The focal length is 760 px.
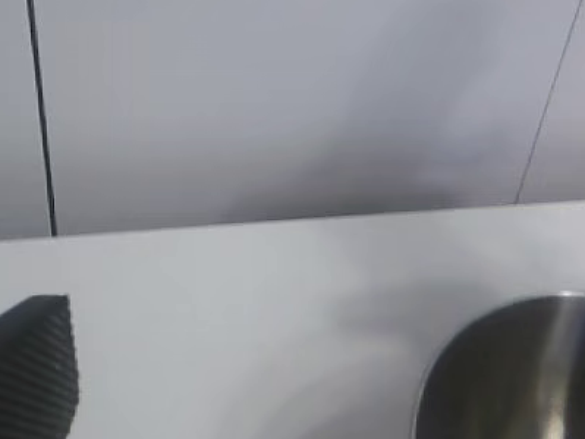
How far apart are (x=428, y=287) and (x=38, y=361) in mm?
378

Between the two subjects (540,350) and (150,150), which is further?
(150,150)

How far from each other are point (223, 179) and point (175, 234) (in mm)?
121

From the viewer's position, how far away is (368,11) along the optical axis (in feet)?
1.66

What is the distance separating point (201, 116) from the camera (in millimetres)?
551

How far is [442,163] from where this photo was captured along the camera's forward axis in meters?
0.63

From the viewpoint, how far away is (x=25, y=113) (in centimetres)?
52.5

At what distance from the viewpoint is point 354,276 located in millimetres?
472

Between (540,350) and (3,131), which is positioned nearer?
(540,350)

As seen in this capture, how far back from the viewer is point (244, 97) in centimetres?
54.4

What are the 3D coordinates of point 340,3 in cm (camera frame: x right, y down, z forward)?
(3.2, -14.4, 49.8)

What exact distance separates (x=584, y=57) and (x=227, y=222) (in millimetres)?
314

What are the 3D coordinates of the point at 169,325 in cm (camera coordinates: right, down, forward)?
(-6.8, 5.9, 43.5)

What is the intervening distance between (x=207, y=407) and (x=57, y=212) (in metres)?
0.26

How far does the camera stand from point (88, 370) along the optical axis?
411 millimetres

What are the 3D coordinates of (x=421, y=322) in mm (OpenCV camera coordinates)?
(76, 61, 448)

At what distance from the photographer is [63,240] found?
0.48m

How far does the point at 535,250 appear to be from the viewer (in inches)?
19.83

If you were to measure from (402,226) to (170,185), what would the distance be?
0.631 ft

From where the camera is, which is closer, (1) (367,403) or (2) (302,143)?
(1) (367,403)

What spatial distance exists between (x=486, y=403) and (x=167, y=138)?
0.31m
